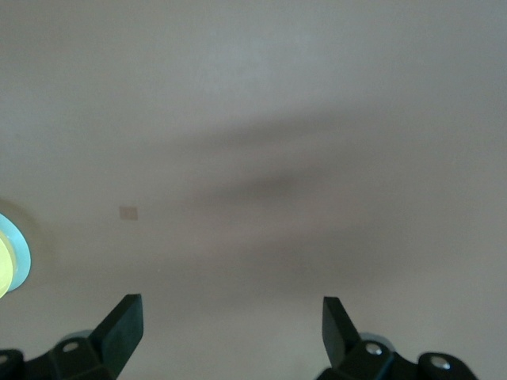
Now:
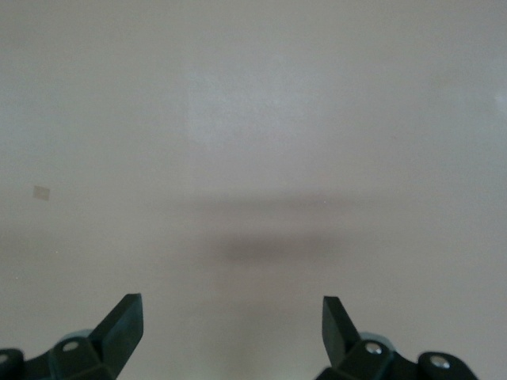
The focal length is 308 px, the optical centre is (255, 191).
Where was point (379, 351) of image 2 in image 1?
on the gripper
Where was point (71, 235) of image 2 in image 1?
[171, 251]
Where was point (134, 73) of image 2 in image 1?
[205, 51]
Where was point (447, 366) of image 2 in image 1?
on the gripper
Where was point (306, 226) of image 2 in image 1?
[433, 192]
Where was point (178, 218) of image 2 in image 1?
[286, 212]
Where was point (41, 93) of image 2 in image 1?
[102, 101]
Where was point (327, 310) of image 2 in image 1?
on the gripper
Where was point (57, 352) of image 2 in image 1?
on the gripper
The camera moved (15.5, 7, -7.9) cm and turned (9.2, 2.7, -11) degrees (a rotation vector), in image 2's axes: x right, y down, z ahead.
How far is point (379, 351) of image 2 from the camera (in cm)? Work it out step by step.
Same point in image 1: it moves with the camera, so can't triangulate
Depth by eye: about 10.1 cm
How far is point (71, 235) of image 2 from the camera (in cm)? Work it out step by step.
Same point in image 1: (171, 251)
Lens distortion: small
Corrected for the turn = (171, 251) rotated by (-9.2, -2.7, 11) degrees = (136, 286)
Parallax in x = 136 - 71 = 65 px
Pixels from centre = 136 - 255 = -119 px
Depth = (focal length * move right - pixels from centre * move ahead) / parallax = (308 * 15.5 - (-119) * (-7.9)) / 65 = (4774 - 940.1) / 65 = 3833.9 / 65 = 59.0 cm
